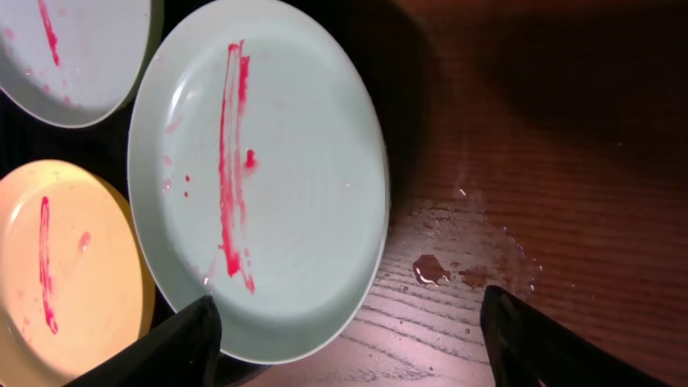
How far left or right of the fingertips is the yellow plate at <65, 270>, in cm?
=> 21.8 cm left.
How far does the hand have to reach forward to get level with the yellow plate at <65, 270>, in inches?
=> 5.8 in.
